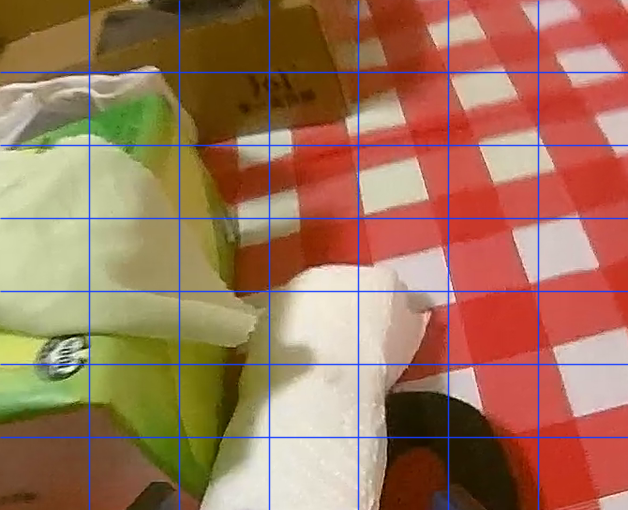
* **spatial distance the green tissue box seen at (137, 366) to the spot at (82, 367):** 17 mm
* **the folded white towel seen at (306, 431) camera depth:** 184 mm
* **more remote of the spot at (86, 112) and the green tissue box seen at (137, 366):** the spot at (86, 112)
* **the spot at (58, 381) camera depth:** 163 mm
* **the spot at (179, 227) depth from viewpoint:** 215 mm
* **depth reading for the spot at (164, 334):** 184 mm
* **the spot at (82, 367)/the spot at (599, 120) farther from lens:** the spot at (599, 120)
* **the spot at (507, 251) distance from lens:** 256 mm
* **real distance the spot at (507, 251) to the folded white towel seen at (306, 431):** 115 mm
